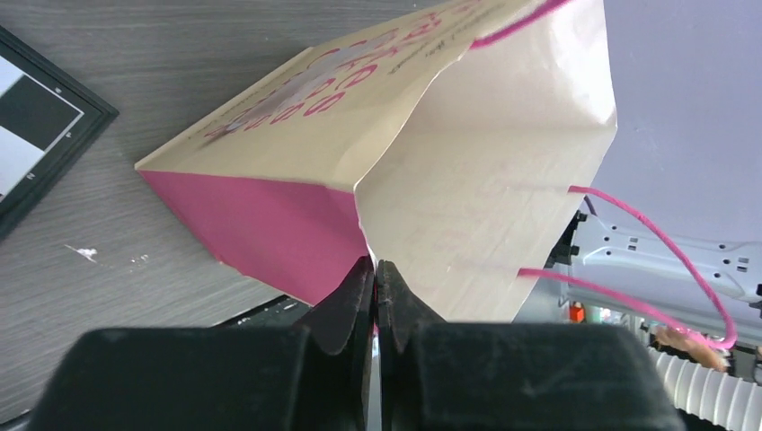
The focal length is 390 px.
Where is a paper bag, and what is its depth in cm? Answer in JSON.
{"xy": [408, 174], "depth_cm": 33.9}
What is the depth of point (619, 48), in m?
0.688
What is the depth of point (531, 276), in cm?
22.6
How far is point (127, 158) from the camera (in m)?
0.303
